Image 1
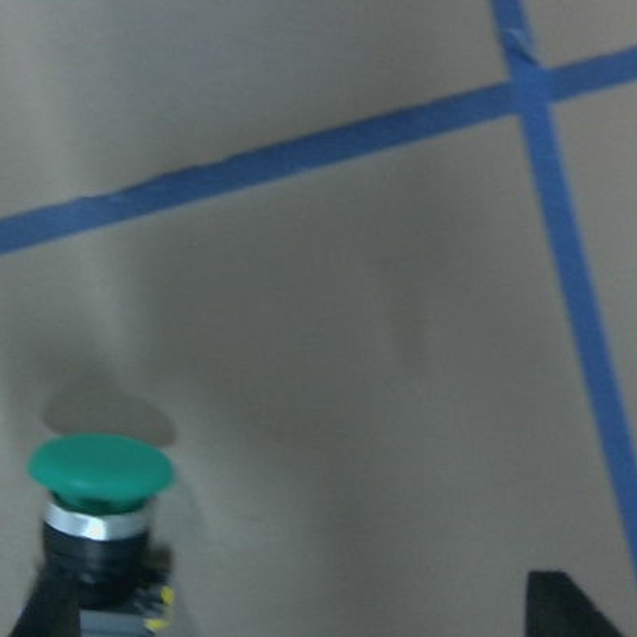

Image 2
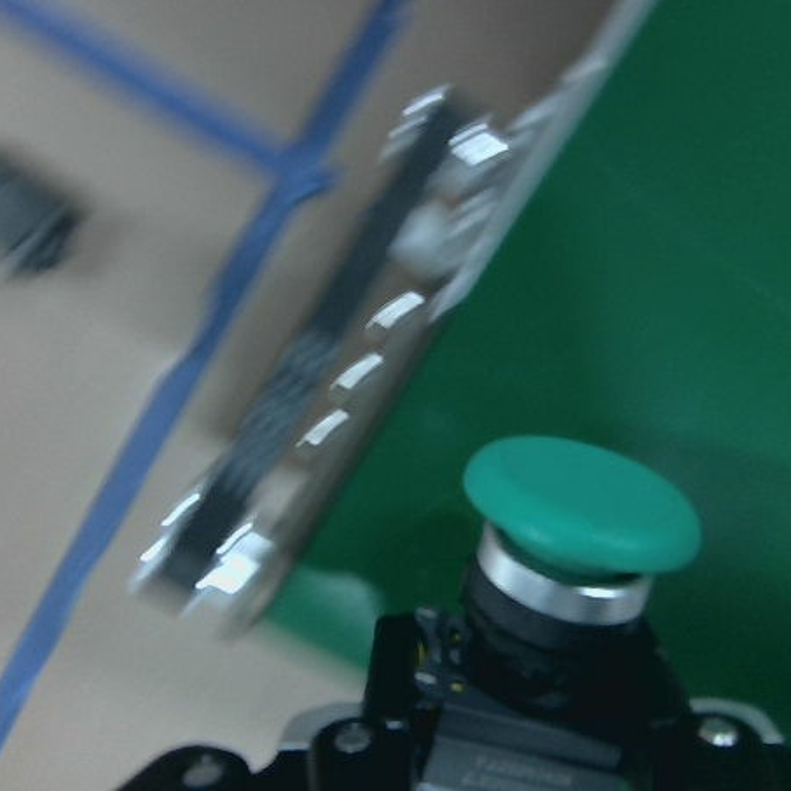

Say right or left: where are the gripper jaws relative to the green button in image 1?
right
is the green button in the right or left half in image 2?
right
